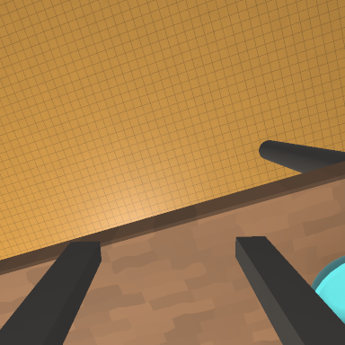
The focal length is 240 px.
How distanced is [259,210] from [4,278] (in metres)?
0.20

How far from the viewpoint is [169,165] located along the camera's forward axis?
111.8 cm

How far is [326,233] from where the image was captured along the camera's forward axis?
16.9 cm

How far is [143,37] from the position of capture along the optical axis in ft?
3.31

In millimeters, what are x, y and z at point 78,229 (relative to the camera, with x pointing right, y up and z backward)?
(-478, -291, -1188)

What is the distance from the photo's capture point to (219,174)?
1.12 m

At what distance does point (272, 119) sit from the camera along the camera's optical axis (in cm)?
107.1

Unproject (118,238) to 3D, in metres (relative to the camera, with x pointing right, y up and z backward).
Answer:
(-0.040, -0.049, -0.174)

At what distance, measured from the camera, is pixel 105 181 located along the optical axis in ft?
3.73

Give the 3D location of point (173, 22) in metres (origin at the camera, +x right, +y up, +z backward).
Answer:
(0.005, 0.635, -0.998)

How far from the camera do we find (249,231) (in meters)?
0.17

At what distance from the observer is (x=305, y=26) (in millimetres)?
996

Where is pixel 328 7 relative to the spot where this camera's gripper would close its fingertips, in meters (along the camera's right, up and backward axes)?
(0.638, 0.709, -0.868)

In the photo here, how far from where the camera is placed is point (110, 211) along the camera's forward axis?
1.17m

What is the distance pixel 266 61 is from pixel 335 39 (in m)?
0.29

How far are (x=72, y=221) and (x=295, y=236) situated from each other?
1.19 meters

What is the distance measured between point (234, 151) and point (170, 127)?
1.035 feet

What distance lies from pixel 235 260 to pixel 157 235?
0.06m

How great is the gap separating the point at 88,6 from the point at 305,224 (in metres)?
1.19
